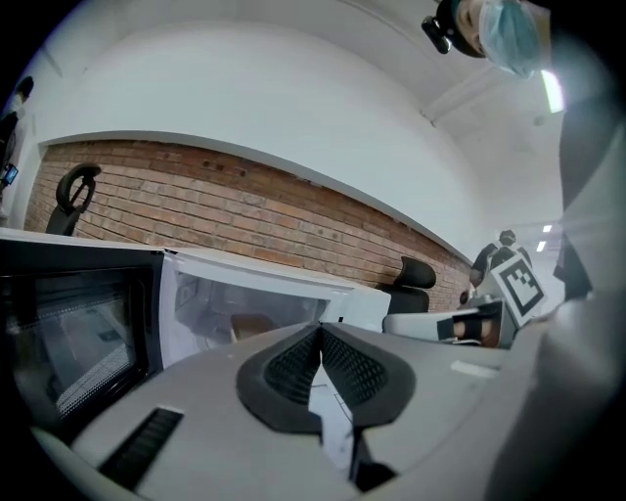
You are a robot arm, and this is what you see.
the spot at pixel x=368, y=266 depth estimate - 85.8cm
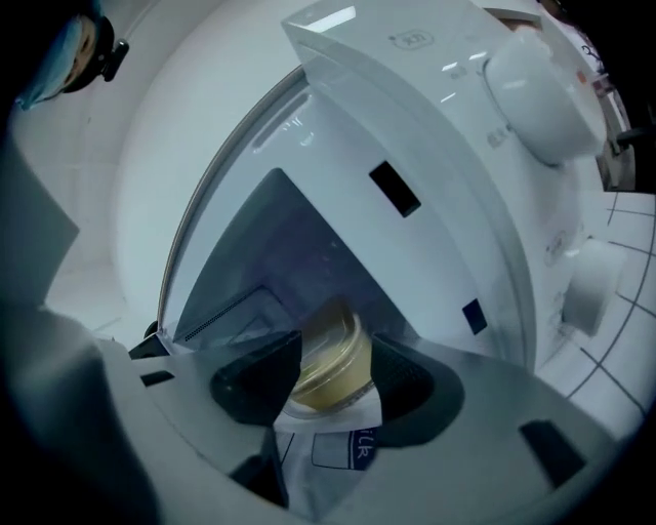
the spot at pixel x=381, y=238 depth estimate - 6.3cm
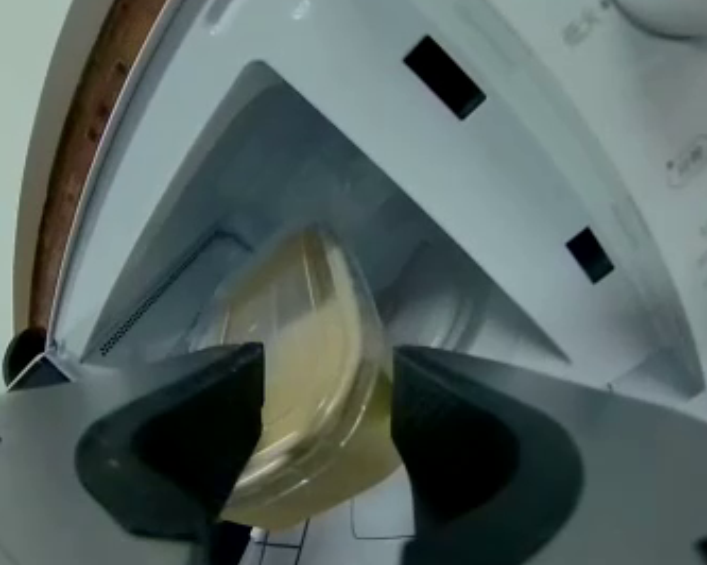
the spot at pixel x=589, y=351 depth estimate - 12.9cm
